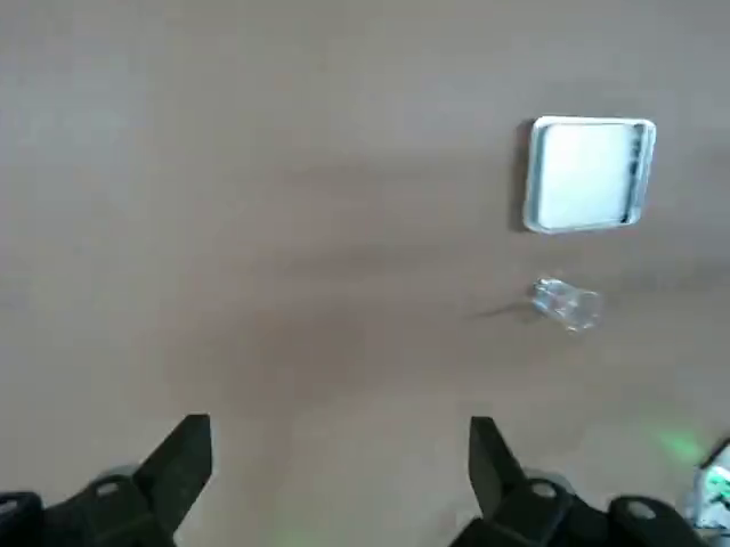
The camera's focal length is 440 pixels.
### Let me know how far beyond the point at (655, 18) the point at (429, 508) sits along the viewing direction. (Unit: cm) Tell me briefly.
The point at (429, 508) sits 13.1 cm further back.

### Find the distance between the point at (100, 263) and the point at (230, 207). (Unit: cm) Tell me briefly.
14.8 cm

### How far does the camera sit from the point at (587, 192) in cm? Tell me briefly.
It's about 59.1 cm away.

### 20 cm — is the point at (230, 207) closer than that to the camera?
No

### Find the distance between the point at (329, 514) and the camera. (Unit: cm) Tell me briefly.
Somewhere near 65.9 cm.

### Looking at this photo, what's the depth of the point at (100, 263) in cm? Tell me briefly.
46.9 cm, roughly.

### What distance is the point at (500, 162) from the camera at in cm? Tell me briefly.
I'd say 57.7 cm.

